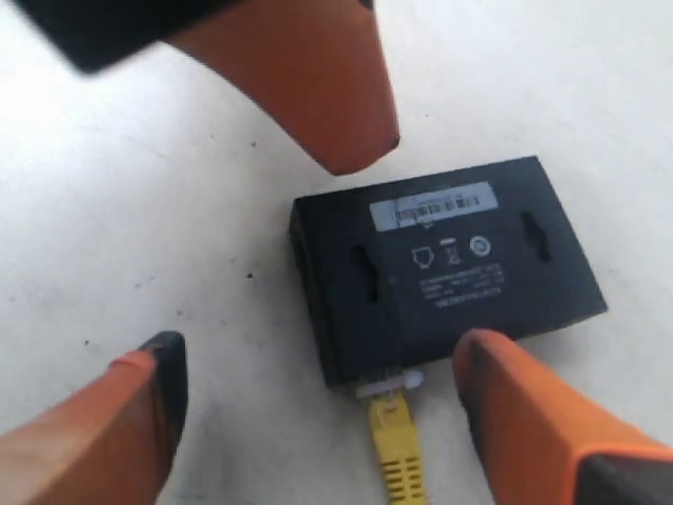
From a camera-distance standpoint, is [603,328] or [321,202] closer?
[321,202]

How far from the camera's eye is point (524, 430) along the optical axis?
0.302ft

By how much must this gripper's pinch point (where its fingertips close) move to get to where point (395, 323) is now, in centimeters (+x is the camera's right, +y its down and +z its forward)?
(1.7, -0.7, 1.6)

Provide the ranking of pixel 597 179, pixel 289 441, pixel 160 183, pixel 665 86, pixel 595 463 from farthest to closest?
pixel 665 86 → pixel 597 179 → pixel 160 183 → pixel 289 441 → pixel 595 463

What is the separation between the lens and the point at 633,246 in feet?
0.611

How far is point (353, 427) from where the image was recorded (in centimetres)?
14.7

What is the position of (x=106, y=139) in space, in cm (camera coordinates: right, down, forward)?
(-7.3, -2.9, 16.7)

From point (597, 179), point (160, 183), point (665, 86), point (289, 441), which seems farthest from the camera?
point (665, 86)

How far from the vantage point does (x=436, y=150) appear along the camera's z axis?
7.36 inches

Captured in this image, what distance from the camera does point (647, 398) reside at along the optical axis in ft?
0.544

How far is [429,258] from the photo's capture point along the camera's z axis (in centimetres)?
14.5

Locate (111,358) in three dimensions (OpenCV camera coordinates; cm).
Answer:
(-6.1, 3.5, 14.2)

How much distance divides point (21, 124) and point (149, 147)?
3.9cm

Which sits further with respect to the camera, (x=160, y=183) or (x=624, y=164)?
(x=624, y=164)

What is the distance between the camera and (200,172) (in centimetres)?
16.8

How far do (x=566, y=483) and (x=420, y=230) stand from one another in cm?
8.0

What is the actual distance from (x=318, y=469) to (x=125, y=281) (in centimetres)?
7.6

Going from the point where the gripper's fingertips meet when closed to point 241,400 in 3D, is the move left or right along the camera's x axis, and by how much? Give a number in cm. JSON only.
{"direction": "left", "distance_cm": 2.5}

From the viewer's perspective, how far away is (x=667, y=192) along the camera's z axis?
199 millimetres

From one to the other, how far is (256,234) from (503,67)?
4.78 inches

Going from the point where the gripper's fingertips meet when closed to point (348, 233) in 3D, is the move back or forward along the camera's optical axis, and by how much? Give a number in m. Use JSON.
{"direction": "forward", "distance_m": 0.023}

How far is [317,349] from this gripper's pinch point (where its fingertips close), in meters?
0.031

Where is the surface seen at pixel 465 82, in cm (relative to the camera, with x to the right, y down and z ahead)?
(5.0, -5.7, 20.1)

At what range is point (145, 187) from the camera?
163mm

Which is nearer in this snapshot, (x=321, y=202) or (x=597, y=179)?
(x=321, y=202)

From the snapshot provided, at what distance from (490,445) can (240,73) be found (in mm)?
88

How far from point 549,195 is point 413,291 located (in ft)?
0.184
